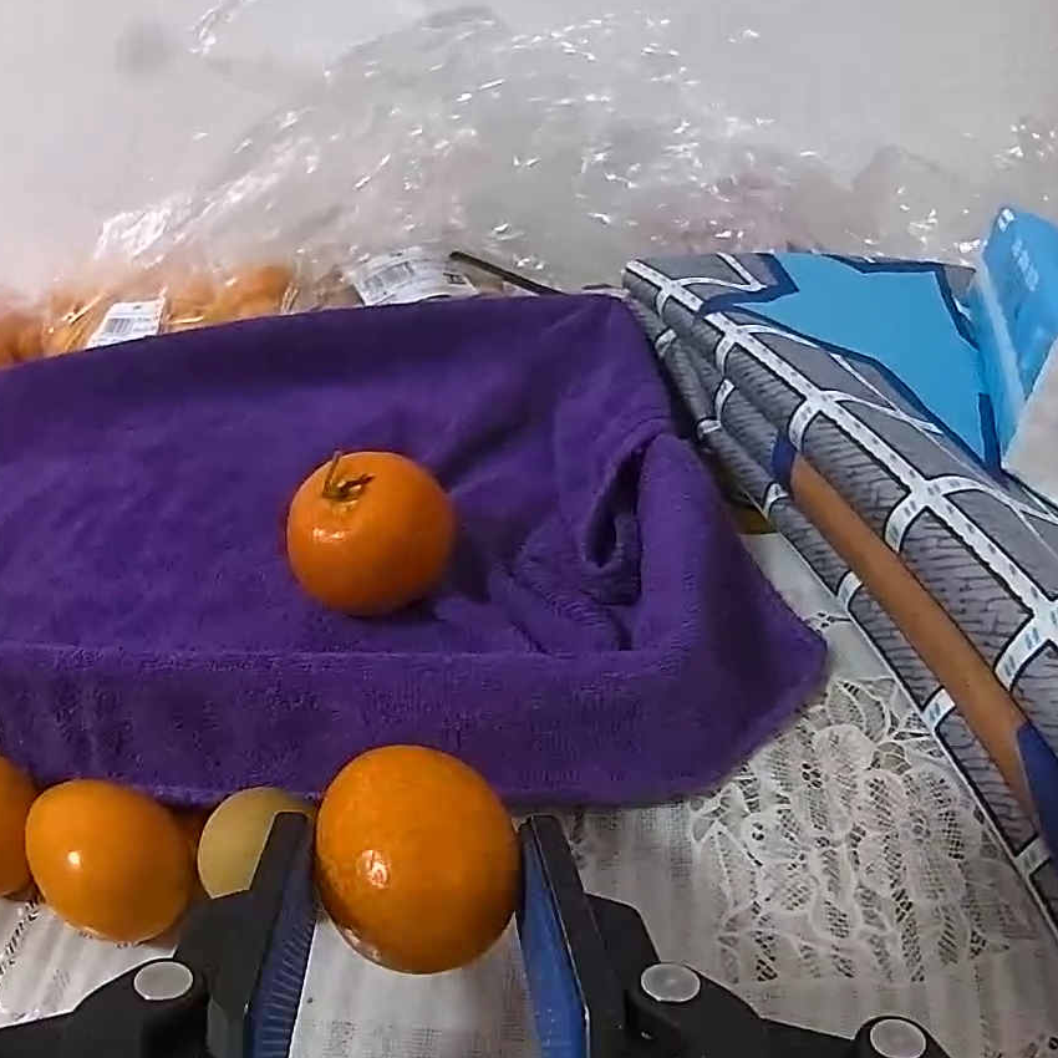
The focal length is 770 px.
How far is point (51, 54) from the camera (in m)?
0.35
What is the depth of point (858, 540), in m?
0.17
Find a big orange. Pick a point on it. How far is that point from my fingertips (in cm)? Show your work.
Where the fingertips would meet: at (422, 854), depth ≈ 12.9 cm
Big orange: at (418, 853), depth ≈ 10.1 cm
Forward = object depth - fingertip depth = 10.1 - 12.9 = -2.8 cm
Right of the fingertips ≈ -0.1 cm
Down from the fingertips ≈ -0.8 cm
Distance = √(forward² + right² + down²) = √((-2.8)² + (-0.1)² + (-0.8)²) = 2.9 cm
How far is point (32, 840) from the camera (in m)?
0.14
